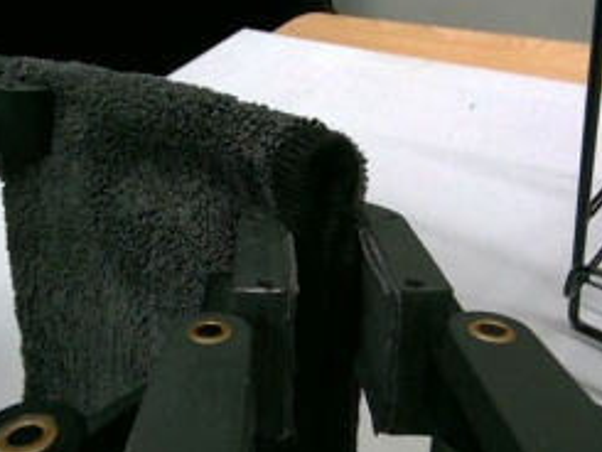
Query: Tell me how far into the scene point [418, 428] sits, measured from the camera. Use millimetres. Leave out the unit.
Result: 81
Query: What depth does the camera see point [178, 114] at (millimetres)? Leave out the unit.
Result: 114
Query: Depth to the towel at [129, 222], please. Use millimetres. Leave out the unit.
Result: 131
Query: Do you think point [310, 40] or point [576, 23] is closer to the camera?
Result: point [310, 40]
